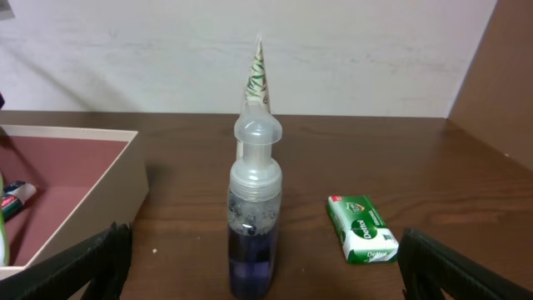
the green soap pack located at column 369, row 242 distance to camera (inches) ... 11.1
the green soap pack located at column 369, row 242 lateral offset from jaws (inches; count right as positive) ... 4.3
